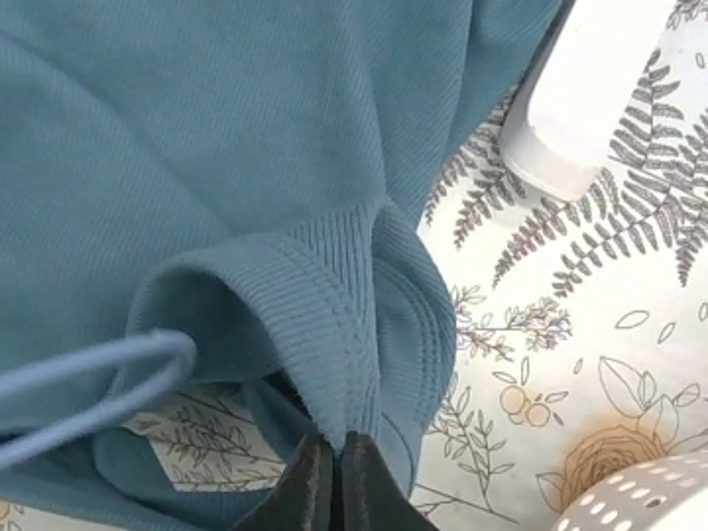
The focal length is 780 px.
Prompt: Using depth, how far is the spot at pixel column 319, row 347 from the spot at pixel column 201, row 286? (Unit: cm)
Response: Best guess: 4.4 centimeters.

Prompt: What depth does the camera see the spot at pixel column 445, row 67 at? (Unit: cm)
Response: 23.8 centimeters or so.

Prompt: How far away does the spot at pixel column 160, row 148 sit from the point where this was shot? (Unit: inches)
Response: The spot at pixel column 160, row 148 sits about 9.1 inches away.

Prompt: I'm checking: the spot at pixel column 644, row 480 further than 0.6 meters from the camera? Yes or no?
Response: No

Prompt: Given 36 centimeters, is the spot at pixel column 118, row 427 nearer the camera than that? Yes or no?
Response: Yes

